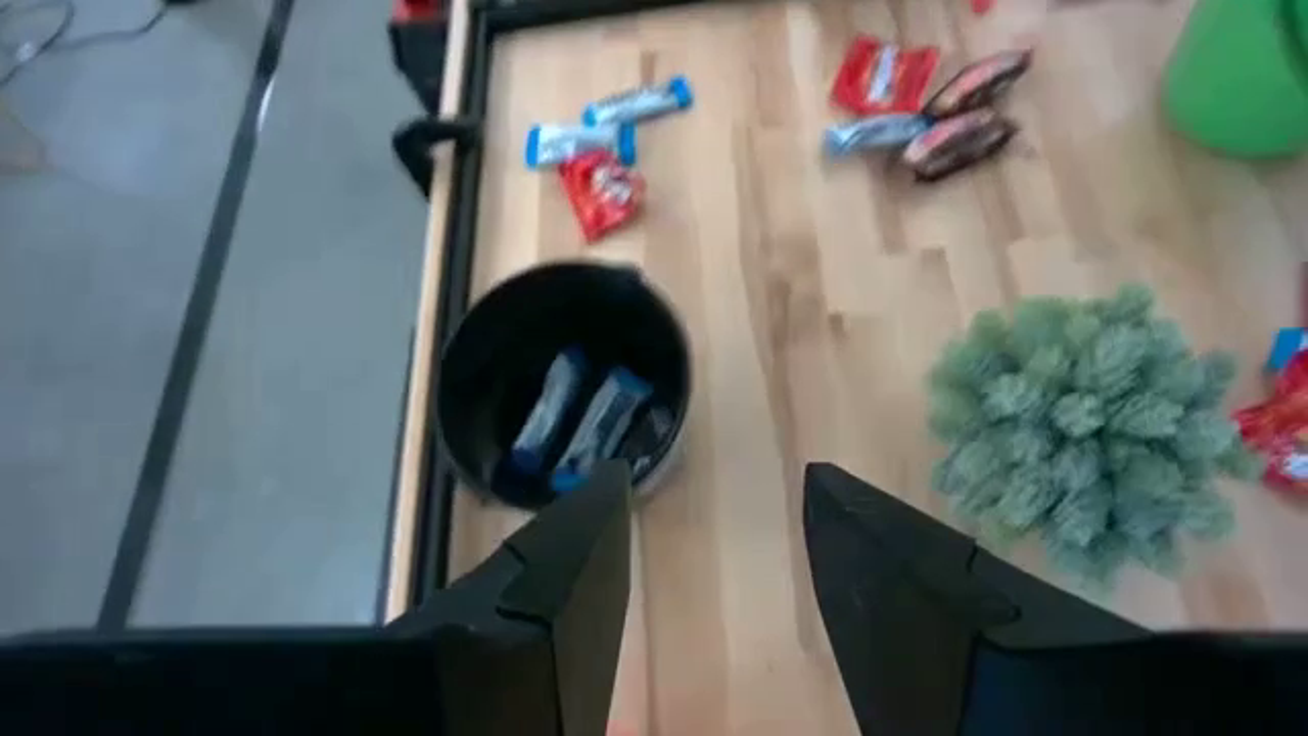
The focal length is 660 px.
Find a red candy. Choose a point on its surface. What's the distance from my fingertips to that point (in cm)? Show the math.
Where the fingertips would meet: at (721, 490), depth ≈ 11.0 cm
Red candy: at (601, 185), depth ≈ 52.6 cm
Ahead = object depth − fingertip depth = 52.6 − 11.0 = 41.6 cm
Right of the fingertips ≈ -5.6 cm
Down from the fingertips ≈ -17.0 cm
Straight-line distance = √(ahead² + right² + down²) = √(41.6² + (-5.6)² + (-17.0)²) = 45.3 cm
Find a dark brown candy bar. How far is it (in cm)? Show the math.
Position in the image: (977, 84)
Edge pixels: (939, 118), (1019, 51)
Span in the image = √((1019 − 939)² + (118 − 51)²) = 104 px
Actual span ≈ 8.4 cm
Distance = focal length × actual span ÷ span in the image = 660 × 8.4 ÷ 104 = 53.3 cm
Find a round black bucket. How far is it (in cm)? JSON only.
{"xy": [587, 307], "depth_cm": 42.0}
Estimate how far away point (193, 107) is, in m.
1.92
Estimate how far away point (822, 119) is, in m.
0.54
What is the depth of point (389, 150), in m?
1.74
